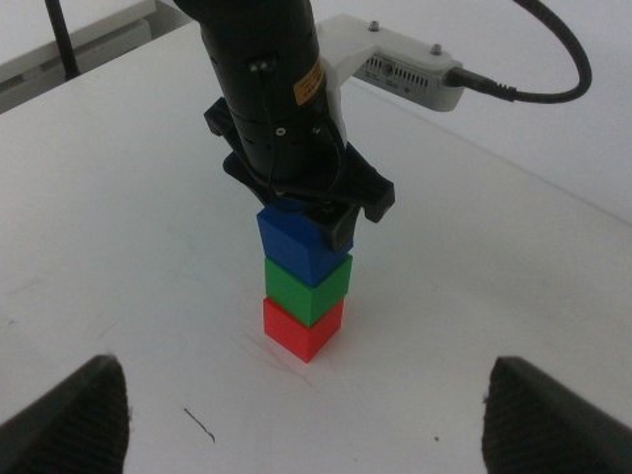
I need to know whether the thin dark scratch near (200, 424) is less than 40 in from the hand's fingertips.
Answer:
yep
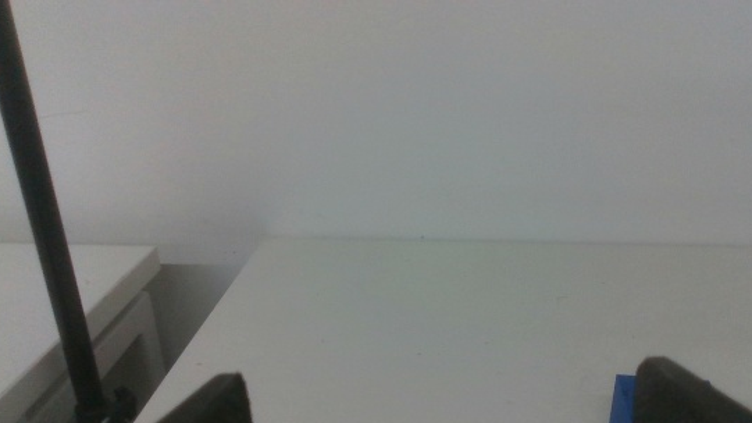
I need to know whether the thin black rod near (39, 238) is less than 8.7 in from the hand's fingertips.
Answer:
nope
